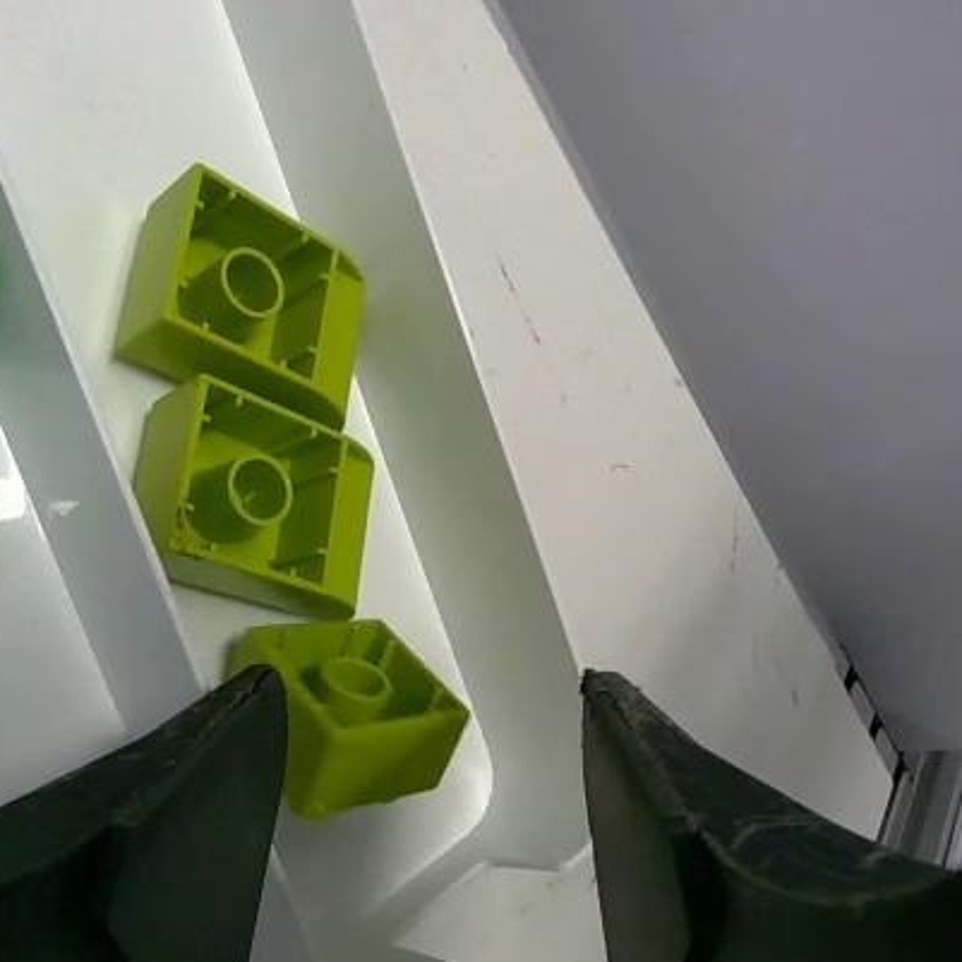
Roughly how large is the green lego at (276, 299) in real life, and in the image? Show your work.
Actual span ~ 4.3 cm
Edge pixels: (135, 257), (358, 324)
Span in pixels = sqrt((358 - 135)**2 + (324 - 257)**2) = 233 px
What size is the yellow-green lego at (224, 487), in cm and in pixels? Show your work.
Actual span ~ 4.4 cm
Edge pixels: (137, 465), (365, 524)
Span in pixels = sqrt((365 - 137)**2 + (524 - 465)**2) = 236 px
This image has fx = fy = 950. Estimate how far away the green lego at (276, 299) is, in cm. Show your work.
Depth = focal length * actual span / span in pixels = 950 * 4.3 / 233 = 17.5 cm
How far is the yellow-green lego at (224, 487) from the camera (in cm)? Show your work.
Depth = focal length * actual span / span in pixels = 950 * 4.4 / 236 = 17.7 cm
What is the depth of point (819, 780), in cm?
34.9
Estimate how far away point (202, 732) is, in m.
0.111
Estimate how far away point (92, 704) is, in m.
0.163
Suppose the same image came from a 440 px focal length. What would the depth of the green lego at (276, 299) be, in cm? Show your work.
Depth = focal length * actual span / span in pixels = 440 * 4.3 / 233 = 8.1 cm
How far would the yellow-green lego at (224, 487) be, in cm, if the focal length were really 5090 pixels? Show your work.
Depth = focal length * actual span / span in pixels = 5090 * 4.4 / 236 = 94.9 cm
